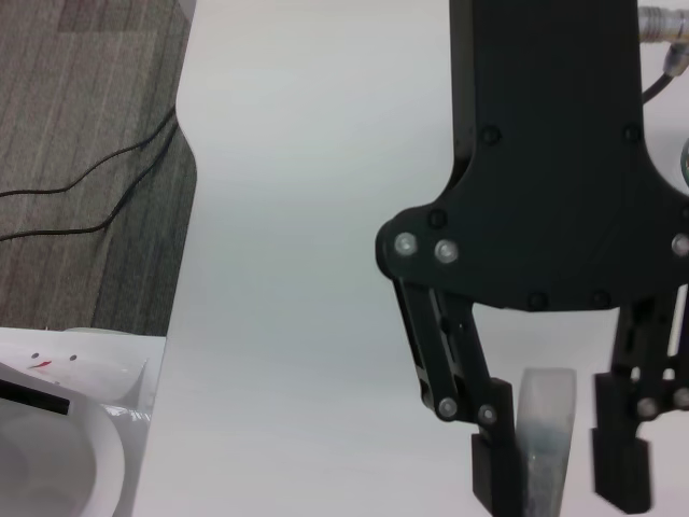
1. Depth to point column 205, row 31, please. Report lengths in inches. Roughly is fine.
Point column 205, row 31 sits about 18 in away.
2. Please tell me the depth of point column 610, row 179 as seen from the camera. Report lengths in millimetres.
It's 154 mm away.
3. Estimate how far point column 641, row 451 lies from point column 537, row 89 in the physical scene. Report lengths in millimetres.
95 mm
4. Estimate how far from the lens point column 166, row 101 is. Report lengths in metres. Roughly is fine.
I'd say 1.53 m.
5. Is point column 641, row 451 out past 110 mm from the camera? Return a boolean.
true
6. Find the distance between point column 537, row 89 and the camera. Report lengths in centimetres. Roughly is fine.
Somewhere near 15 cm.
